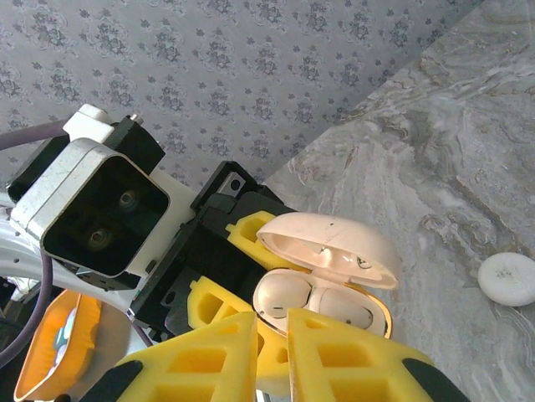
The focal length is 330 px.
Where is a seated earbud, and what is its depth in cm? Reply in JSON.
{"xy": [331, 303], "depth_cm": 10.0}
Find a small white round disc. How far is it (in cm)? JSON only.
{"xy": [506, 275], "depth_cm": 29.1}
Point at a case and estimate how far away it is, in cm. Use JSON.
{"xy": [349, 247], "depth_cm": 9.2}
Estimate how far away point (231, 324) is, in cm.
8.1
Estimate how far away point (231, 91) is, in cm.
61.1
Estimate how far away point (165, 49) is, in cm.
54.7
